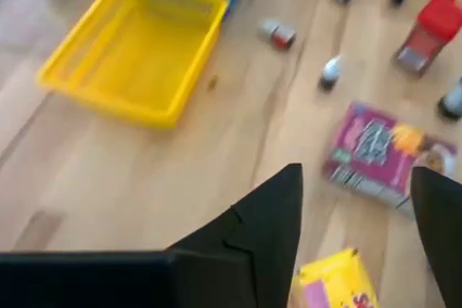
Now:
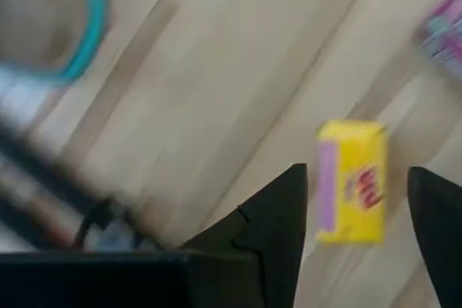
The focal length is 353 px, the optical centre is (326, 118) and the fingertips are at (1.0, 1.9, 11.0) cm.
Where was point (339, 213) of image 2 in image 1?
out of view
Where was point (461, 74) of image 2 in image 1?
[374, 189]
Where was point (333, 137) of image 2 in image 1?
[314, 275]
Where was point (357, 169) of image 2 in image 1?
[350, 299]
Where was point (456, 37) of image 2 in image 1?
[361, 160]
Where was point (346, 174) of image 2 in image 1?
[341, 305]
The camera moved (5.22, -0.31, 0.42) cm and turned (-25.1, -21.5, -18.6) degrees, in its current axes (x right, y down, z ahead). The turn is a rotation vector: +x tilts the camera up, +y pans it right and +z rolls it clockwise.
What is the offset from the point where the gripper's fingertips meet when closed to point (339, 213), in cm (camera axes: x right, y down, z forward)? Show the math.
Same point in image 1: out of view, so can't triangulate
Depth by eye ≈ 20.8 cm
Right of the camera = (x - centre x) · depth / focal length = (339 - 326) · 20.8 / 353 = 0.8 cm
Down from the camera = (y - centre y) · depth / focal length = (213 - 118) · 20.8 / 353 = 5.6 cm
From the fingertips = (right, down, depth) - fingertips = (0.8, 5.6, 20.8) - (1.0, 1.9, 11.0) = (-0.2, 3.7, 9.8) cm
Would closing now pinch that exact spot? no
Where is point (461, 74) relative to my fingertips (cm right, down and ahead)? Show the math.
Same point in image 1: (374, 189)
Lens distortion: small
With the camera's turn undone = (374, 189) rotated by (25.1, 21.5, 18.6) degrees = (520, 69)
Shift in x = 520 - 461 = 59 px
Pixels from centre = 520 - 326 = 194 px
Depth = (focal length · move right - pixels from centre · move ahead) / shift = (353 · 5.22 - 194 · 0.42) / 59 = (1842.66 - 81.48) / 59 = 1761.18 / 59 = 29.9 cm
Right of the camera = (x - centre x) · depth / focal length = (461 - 326) · 29.9 / 353 = 11.4 cm
Down from the camera = (y - centre y) · depth / focal length = (74 - 118) · 29.9 / 353 = -3.7 cm
From the fingertips = (right, down, depth) - fingertips = (11.4, -3.7, 29.9) - (1.0, 1.9, 11.0) = (10.4, -5.6, 18.9) cm
Would closing now pinch that exact spot? no
